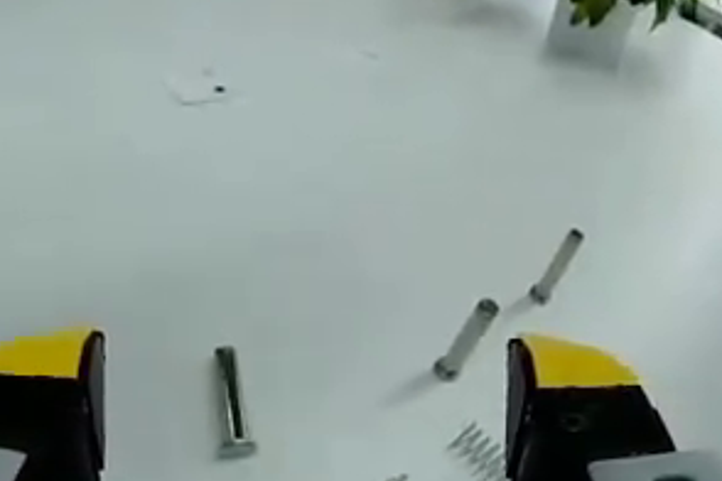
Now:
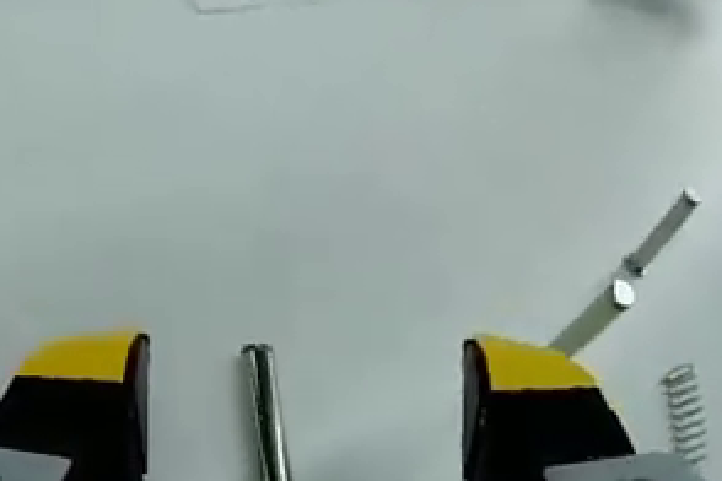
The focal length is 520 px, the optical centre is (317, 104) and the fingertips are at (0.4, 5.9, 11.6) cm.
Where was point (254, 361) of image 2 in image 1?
[224, 364]
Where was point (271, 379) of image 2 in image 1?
[238, 375]
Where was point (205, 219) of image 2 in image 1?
[188, 269]
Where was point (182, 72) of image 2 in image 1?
[172, 153]
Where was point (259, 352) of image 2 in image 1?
[227, 354]
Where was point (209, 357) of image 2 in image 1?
[188, 366]
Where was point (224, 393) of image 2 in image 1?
[201, 388]
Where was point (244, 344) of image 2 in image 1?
[215, 349]
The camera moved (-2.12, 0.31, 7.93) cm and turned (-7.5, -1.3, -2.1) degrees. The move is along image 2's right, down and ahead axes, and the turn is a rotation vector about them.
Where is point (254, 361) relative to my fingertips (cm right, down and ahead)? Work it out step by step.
Match in image 1: (224, 364)
Lens distortion: too large to triangulate
Depth by eye ≈ 16.6 cm
Right of the camera ≈ -2.2 cm
Down from the camera ≈ 9.0 cm
Offset = (right, down, depth) - fingertips = (-2.2, 9.0, 16.6) - (0.4, 5.9, 11.6) = (-2.6, 3.1, 5.0) cm
Is that point where the fingertips would close? no
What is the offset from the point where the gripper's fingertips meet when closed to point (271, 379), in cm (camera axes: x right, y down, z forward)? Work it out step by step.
Match in image 1: (238, 375)
Lens distortion: too large to triangulate
Depth by eye ≈ 16.4 cm
Right of the camera ≈ -1.6 cm
Down from the camera ≈ 9.6 cm
Offset = (right, down, depth) - fingertips = (-1.6, 9.6, 16.4) - (0.4, 5.9, 11.6) = (-2.0, 3.7, 4.8) cm
Is that point where the fingertips would close? no
